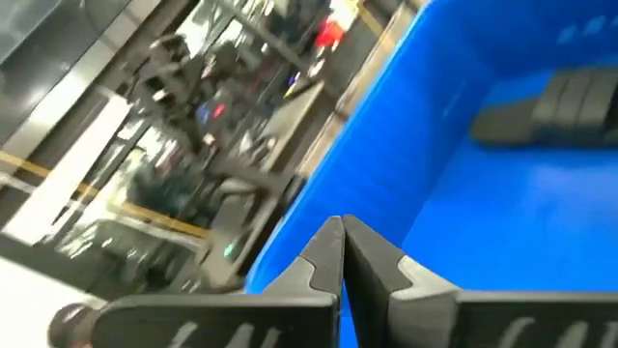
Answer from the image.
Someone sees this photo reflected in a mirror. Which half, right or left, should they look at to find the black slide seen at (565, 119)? Left.
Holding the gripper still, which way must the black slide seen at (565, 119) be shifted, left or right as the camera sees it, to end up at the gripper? Left.
